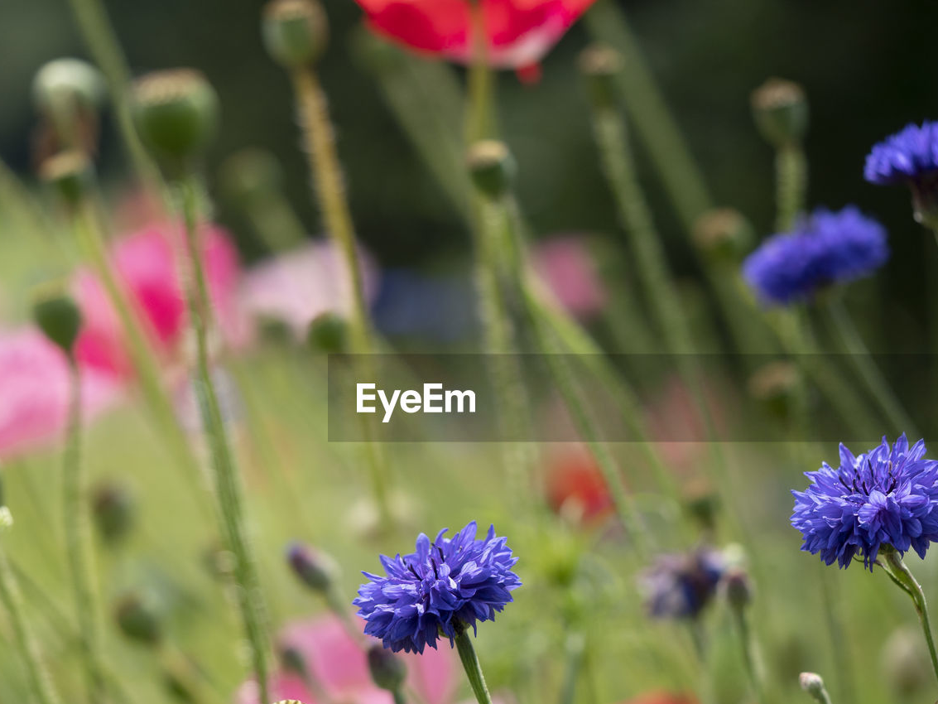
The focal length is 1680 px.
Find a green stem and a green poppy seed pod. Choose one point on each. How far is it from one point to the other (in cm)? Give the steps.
Green stem: at (224, 454), depth ~ 34.4 cm
Green poppy seed pod: at (175, 113), depth ~ 36.9 cm
Offset in the image plane ~ 7.5 cm
Depth offset = 36.9 - 34.4 = 2.5 cm
Distance = sqrt(offset in the image plane**2 + depth offset**2) = sqrt(7.5**2 + 2.5**2) = 7.9 cm
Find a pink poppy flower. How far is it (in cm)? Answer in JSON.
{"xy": [360, 687], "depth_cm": 49.0}
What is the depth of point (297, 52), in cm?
46.6
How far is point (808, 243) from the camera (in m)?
0.423
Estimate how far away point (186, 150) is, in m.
0.371
